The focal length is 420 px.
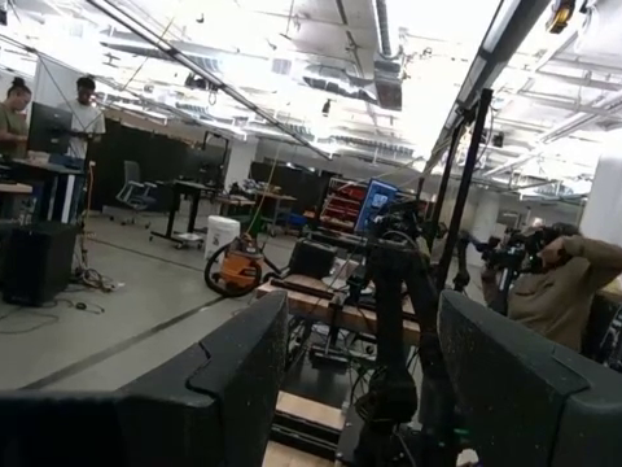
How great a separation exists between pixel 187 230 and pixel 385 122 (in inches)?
125.84

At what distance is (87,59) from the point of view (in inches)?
217.66

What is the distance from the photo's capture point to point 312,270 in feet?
7.845

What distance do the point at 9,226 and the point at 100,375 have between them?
1.702m

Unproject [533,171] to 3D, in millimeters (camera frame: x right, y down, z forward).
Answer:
(2872, -794, 5271)

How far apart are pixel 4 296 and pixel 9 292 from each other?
0.160ft

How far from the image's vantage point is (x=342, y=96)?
561.6 cm

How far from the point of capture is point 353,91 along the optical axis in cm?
557.2

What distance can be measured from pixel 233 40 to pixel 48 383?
15.279 ft

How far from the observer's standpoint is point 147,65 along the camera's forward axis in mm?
5805

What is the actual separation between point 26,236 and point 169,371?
3919 mm

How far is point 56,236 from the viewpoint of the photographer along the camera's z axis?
3450 mm

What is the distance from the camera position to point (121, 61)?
18.823 ft

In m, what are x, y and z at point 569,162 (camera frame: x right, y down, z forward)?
(3.252, -0.888, 5.100)

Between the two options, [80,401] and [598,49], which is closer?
[80,401]

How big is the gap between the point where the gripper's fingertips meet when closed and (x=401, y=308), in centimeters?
67.1

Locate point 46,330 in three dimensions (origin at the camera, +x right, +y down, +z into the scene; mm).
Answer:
(-1836, 671, 2968)

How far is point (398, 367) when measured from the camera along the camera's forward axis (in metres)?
0.722

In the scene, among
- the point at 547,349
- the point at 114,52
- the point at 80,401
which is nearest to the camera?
the point at 80,401

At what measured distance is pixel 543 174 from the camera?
17.149 ft

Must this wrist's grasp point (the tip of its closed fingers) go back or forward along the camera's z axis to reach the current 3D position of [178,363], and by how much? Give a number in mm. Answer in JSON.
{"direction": "back", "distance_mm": 42}

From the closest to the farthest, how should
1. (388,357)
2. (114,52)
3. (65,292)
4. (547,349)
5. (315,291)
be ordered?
(547,349) < (388,357) < (315,291) < (65,292) < (114,52)

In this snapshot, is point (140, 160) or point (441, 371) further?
point (140, 160)

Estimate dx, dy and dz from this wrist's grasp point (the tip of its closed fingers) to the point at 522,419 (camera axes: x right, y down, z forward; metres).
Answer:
(0.019, 0.010, -0.042)

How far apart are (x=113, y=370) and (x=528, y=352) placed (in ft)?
9.804

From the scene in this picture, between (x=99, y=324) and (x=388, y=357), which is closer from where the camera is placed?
(x=388, y=357)

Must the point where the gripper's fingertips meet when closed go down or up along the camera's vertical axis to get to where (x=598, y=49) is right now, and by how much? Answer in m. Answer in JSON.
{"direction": "up", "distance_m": 1.677}
